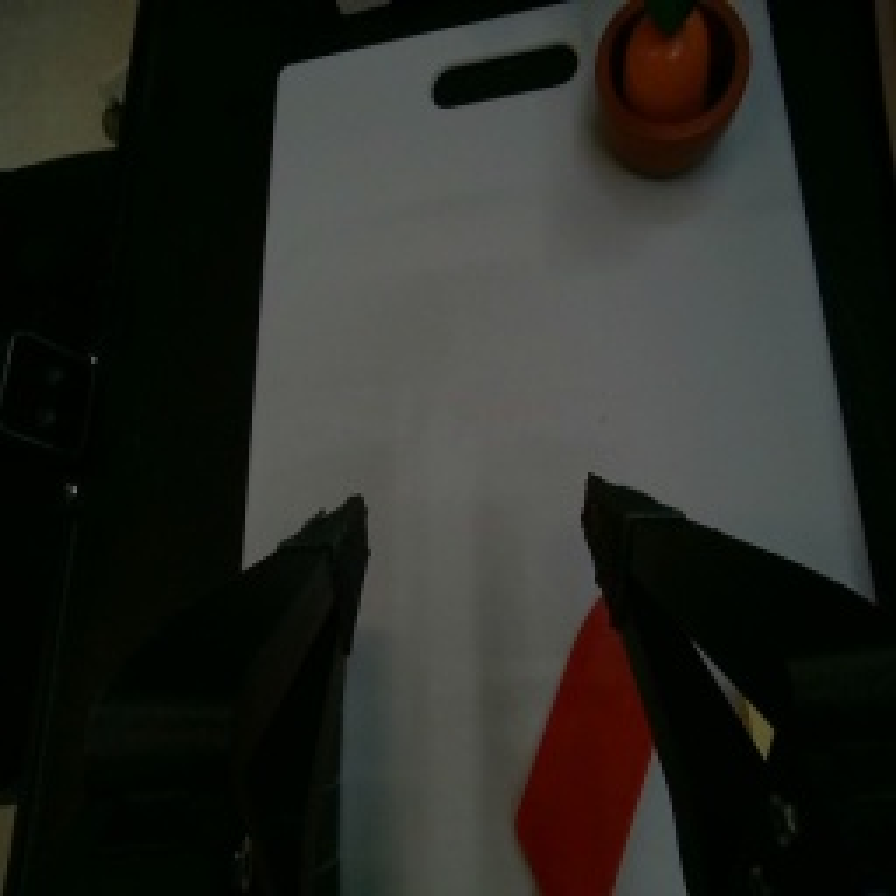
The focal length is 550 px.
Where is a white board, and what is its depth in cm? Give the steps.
Pixel: (470, 313)
Edge pixels: (250, 502), (835, 394)
Span in pixels = √((835 - 250)² + (502 - 394)²) = 595 px
True span ≈ 28.6 cm
Distance from the camera = focal length · true span / span in pixels = 550 · 28.6 / 595 = 26.4 cm
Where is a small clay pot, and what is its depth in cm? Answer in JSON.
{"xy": [642, 145], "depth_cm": 26.8}
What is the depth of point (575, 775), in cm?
22.6
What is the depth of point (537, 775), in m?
0.230
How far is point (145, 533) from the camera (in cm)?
30.1
